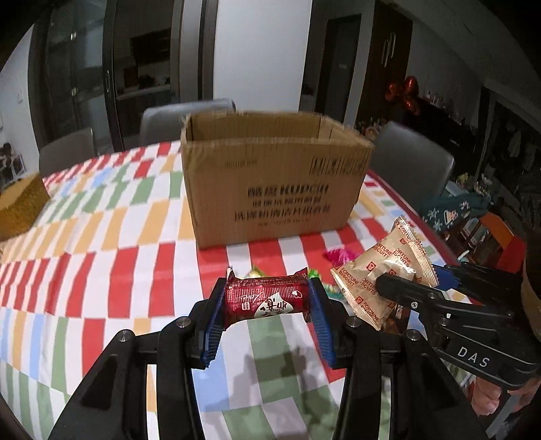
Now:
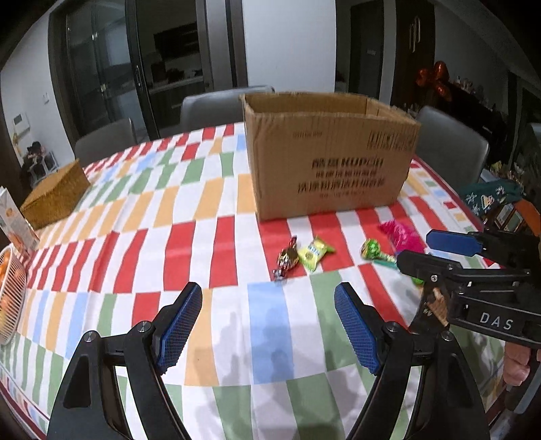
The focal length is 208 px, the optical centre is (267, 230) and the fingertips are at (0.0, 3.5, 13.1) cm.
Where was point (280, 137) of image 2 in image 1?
[211, 167]
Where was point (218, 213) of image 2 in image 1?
[160, 239]
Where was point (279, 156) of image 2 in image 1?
[211, 186]
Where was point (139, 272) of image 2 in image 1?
[87, 297]
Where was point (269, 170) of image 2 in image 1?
[203, 200]
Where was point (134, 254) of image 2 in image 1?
[83, 278]
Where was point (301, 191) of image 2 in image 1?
[238, 219]
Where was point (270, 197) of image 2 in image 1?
[206, 226]
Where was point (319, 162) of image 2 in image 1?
[255, 191]
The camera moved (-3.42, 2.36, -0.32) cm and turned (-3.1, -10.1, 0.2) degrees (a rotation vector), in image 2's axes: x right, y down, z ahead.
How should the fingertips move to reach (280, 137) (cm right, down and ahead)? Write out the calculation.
In image 1: (211, 167)
Lens distortion: too large to triangulate
Depth by eye ≈ 20.2 cm
Right of the camera ≈ 1.3 cm
Down from the camera ≈ -9.7 cm
From the fingertips = (right, down, depth) − fingertips = (1.3, -9.7, 20.2) − (0.0, 3.5, 13.1) = (1.3, -13.2, 7.1) cm
If I closed now, would that point be between the fingertips? no
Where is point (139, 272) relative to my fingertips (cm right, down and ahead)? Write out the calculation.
In image 1: (87, 297)
Lens distortion: too large to triangulate
Depth by eye ≈ 24.3 cm
Right of the camera ≈ -17.6 cm
Down from the camera ≈ 5.7 cm
From the fingertips = (right, down, depth) − fingertips = (-17.6, 5.7, 24.3) − (0.0, 3.5, 13.1) = (-17.6, 2.2, 11.2) cm
If I closed now, would that point be between the fingertips? no
